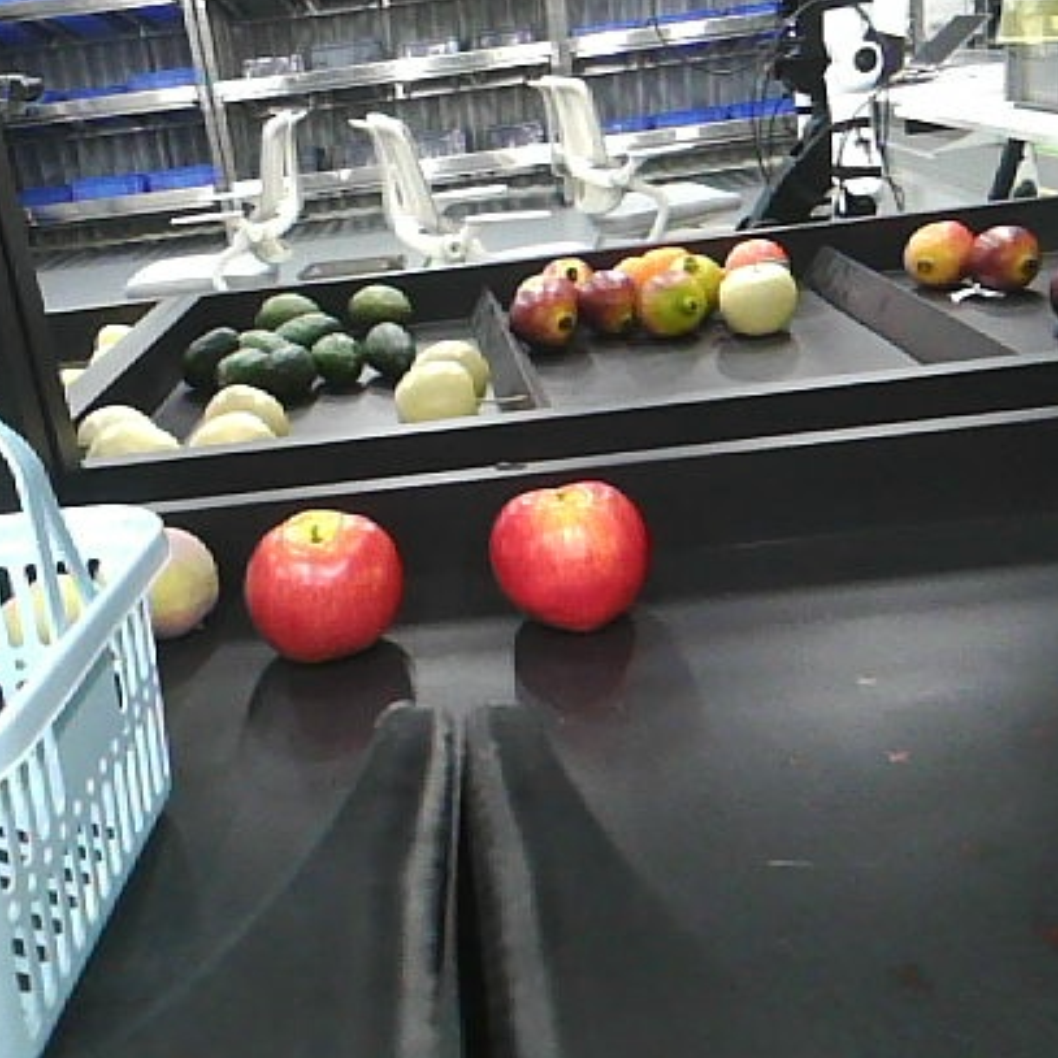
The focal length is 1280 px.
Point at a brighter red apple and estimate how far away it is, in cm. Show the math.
Pixel: (567, 544)
Edges: (490, 556), (648, 556)
Size in the image = 648 - 490 = 158 px
Real size: about 9.8 cm
Depth = focal length * real size / size in the image = 1280 * 9.8 / 158 = 79.4 cm
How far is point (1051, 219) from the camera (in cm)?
158.6
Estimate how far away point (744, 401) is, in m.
0.980
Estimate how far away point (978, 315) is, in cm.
137.7
